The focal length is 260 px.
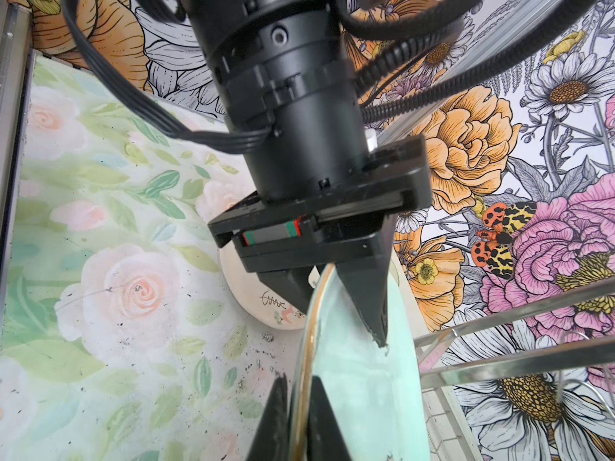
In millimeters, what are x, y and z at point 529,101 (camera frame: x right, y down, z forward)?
(459, -248, 570)

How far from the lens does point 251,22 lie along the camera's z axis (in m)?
0.09

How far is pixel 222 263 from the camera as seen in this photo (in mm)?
347

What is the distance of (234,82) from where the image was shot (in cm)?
9.6

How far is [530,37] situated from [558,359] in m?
0.20

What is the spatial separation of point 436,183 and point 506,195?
14.9 cm

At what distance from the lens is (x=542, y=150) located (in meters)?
0.55

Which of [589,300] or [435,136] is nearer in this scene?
[589,300]

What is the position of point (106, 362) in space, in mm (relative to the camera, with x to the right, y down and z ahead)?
(-185, 113, 223)

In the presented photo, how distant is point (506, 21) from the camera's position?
577 mm

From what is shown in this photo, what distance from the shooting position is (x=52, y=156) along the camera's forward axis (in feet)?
0.90

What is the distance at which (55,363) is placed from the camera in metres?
0.20

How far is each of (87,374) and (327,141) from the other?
27.2 cm

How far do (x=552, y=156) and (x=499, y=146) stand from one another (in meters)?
0.09

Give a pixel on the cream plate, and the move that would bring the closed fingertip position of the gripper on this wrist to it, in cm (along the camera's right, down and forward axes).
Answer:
(267, 315), offset (-5.0, 5.4, 25.2)

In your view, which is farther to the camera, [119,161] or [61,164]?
[119,161]

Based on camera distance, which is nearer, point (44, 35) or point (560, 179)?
point (44, 35)

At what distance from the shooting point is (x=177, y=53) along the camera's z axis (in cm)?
42.8
